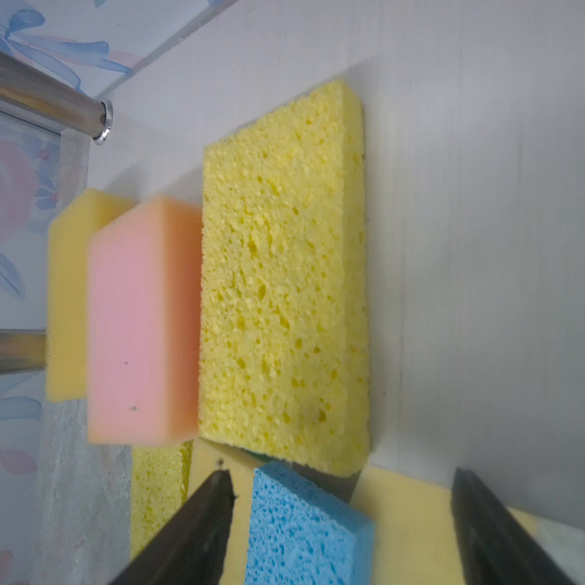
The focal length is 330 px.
Q1. distance camera the yellow sponge at <285, 359>
Give it in centimeters.
A1. 11.8

Q2. Is the blue sponge at <312, 538> at a distance of less than 21 cm from the tips of the gripper fingers?
A2. Yes.

Q3. Side offset from my fingertips to the yellow sponge at <285, 359>? Give it in centimeters. Use signs: + is right.
A3. -1.8

